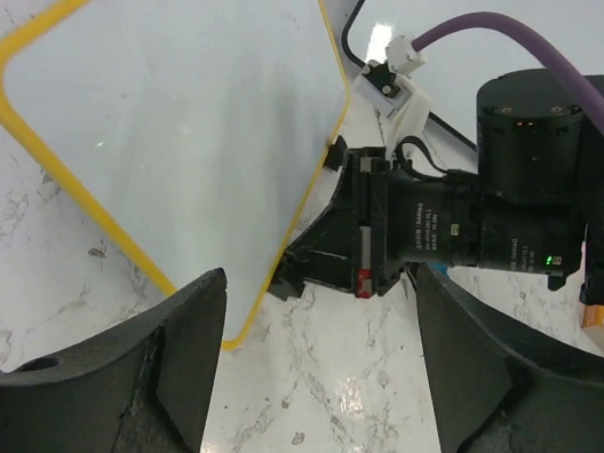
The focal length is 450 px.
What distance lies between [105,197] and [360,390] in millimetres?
255

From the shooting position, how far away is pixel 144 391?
8.5 centimetres

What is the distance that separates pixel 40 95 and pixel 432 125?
1.590 feet

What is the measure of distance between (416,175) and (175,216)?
0.508 feet

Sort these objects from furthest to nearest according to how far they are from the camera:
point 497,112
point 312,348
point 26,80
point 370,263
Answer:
point 312,348
point 370,263
point 497,112
point 26,80

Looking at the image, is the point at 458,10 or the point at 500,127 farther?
the point at 458,10

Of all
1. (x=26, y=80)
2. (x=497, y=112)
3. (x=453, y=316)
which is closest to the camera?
(x=453, y=316)

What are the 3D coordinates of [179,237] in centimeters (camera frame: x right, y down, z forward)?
(-6.6, 0.6, 24.5)

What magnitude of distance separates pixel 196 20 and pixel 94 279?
6.92 inches

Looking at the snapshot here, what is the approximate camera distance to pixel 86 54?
197 millimetres

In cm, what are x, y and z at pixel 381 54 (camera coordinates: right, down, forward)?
(8.9, -19.2, 49.3)

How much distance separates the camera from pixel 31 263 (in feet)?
0.94

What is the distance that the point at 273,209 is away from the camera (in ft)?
1.10

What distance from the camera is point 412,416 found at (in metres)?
0.38

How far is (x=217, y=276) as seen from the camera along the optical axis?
13.9 cm

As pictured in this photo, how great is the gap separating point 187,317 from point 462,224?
0.20 metres

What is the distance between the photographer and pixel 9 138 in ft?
1.01

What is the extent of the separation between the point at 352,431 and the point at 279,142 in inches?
9.02

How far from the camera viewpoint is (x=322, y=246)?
1.085 ft

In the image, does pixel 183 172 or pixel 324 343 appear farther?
pixel 324 343

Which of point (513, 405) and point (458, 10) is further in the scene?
point (458, 10)

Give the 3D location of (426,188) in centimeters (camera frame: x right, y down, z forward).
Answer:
(7.9, -2.4, 28.0)

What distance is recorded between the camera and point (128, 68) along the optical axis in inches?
8.53
